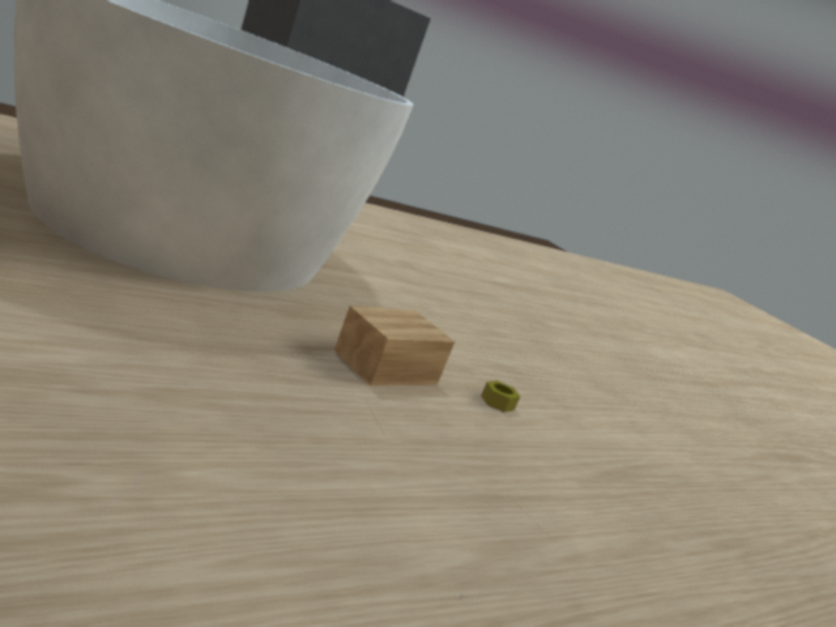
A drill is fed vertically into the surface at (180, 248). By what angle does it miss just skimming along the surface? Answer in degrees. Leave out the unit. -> 16
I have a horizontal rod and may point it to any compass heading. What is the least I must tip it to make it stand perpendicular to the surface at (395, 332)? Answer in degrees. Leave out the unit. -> 89
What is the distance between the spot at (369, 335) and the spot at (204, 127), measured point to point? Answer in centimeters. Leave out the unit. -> 14.1
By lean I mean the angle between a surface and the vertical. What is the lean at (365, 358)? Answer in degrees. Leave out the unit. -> 0
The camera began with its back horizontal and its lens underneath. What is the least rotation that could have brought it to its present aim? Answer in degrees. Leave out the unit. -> 72
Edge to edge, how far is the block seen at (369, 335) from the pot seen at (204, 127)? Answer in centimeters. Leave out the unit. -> 6.5
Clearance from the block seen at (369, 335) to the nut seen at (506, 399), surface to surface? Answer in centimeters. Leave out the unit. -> 2.9
